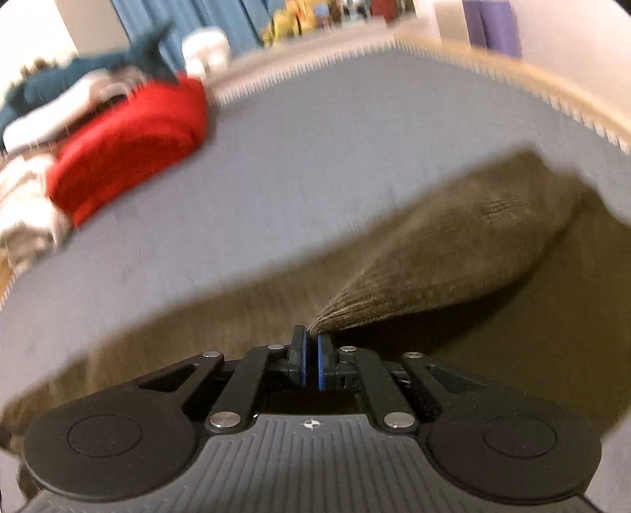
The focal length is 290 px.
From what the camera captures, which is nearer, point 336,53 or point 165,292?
point 165,292

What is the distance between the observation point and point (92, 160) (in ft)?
1.840

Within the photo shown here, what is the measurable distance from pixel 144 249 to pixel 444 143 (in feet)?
1.771

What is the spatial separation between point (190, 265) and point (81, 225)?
66.0cm

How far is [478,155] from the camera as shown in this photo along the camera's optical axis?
0.343 m

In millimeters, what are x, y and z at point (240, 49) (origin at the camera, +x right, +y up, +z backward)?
(-414, 1201, -1272)

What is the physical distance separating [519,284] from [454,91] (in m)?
0.508

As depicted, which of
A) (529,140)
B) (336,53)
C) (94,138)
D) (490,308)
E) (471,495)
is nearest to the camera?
(471,495)

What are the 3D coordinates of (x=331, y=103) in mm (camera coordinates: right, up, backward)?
(38, 383, -618)

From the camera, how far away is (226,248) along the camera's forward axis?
1.276 feet

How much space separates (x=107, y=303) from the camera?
0.417 metres

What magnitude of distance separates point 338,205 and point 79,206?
0.799 m

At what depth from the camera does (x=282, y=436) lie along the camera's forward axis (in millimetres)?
53

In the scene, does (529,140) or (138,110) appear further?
(138,110)

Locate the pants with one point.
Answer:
(453, 252)

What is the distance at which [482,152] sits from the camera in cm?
34.5

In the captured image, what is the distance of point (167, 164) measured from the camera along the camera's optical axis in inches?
26.42

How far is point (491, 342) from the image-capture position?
0.177 meters
